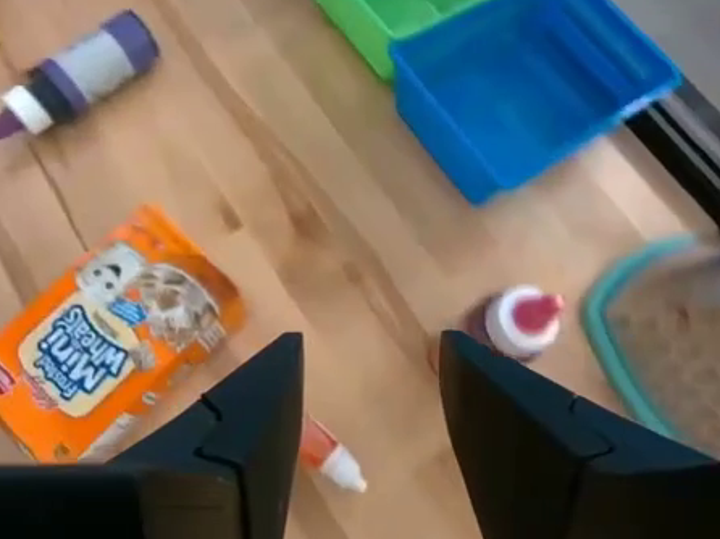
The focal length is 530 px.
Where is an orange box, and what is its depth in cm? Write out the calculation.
Position in the image: (129, 321)
Edges: (11, 435), (198, 250)
Span in the image = √((198 − 11)² + (435 − 250)²) = 263 px
Actual span ≈ 12.1 cm
Distance from the camera = focal length × actual span / span in the image = 530 × 12.1 / 263 = 24.4 cm
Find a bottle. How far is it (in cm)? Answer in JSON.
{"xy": [83, 73], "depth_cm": 31.4}
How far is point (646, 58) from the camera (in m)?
0.33
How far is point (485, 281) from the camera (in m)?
0.32
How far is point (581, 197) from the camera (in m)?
0.35
